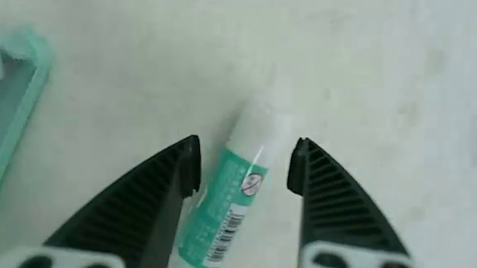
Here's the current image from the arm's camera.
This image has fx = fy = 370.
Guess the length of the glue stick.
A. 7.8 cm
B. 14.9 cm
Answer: A. 7.8 cm
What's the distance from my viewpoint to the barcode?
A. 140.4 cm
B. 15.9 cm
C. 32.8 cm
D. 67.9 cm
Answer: B. 15.9 cm
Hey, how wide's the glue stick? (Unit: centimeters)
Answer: 2.0 cm.
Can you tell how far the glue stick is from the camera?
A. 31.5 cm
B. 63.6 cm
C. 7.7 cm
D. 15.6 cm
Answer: D. 15.6 cm
